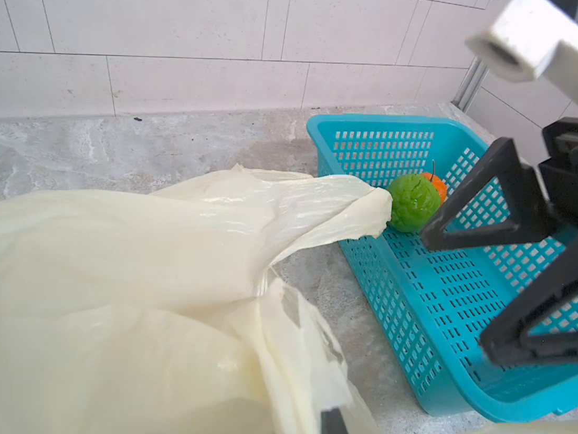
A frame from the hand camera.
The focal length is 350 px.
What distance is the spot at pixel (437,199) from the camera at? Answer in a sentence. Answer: The spot at pixel (437,199) lies at roughly 49.2 centimetres from the camera.
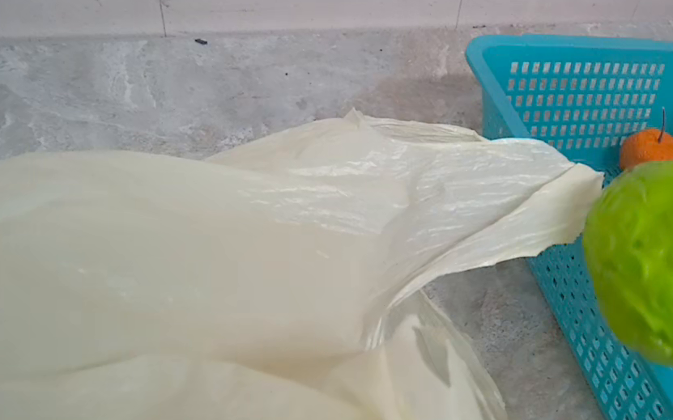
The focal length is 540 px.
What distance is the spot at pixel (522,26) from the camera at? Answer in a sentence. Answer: The spot at pixel (522,26) lies at roughly 69.0 centimetres from the camera.
